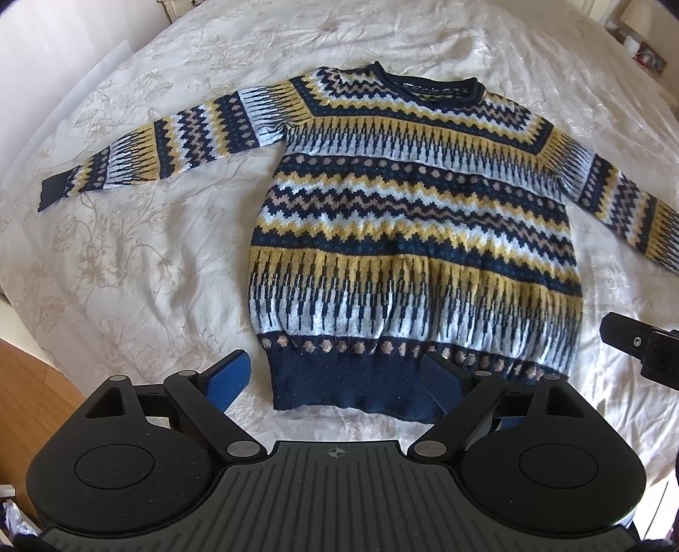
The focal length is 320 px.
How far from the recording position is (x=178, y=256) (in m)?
0.318

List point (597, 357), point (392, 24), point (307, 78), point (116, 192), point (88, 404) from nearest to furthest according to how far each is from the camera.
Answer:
point (88, 404) < point (597, 357) < point (116, 192) < point (307, 78) < point (392, 24)

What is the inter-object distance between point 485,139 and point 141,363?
531 millimetres

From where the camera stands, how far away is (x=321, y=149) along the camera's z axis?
0.375 meters

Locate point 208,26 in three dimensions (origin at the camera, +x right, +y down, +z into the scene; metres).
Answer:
(-0.307, -0.618, 0.523)

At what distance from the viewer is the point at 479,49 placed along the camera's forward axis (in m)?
0.472

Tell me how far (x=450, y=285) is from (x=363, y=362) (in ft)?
0.373

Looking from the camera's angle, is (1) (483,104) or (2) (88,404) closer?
(2) (88,404)

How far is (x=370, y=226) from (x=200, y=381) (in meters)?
0.255

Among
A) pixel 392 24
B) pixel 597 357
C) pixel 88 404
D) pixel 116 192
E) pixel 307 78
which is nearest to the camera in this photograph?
pixel 88 404

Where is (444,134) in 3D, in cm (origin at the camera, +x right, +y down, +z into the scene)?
(15.1, -20.6, 38.5)

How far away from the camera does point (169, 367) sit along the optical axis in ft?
0.969

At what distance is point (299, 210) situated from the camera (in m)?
0.338

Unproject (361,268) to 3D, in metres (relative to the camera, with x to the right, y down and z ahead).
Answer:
(0.026, -0.015, 0.315)

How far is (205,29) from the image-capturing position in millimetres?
520

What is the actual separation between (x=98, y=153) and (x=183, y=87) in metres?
0.188

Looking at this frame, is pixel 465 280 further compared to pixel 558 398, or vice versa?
pixel 465 280

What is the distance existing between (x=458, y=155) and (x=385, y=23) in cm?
43.7

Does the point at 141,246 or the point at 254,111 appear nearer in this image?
the point at 141,246

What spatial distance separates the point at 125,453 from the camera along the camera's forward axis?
5.1 centimetres

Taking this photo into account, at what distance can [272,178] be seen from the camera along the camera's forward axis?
366 mm

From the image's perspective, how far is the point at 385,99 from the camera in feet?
1.330

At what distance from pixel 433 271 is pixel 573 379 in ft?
0.683
